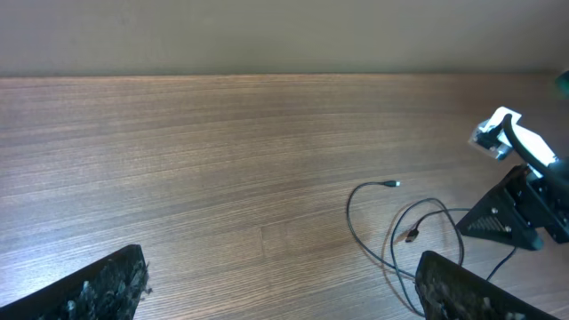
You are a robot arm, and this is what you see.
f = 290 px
(1) right shift needed to reach the small plug seen at (x=412, y=236)? Return a boolean.
Solution: True
(2) What distance along the pointing axis separates the jaws from the small plug seen at (x=412, y=236) in cm? Leave out the unit.
Solution: 29.8
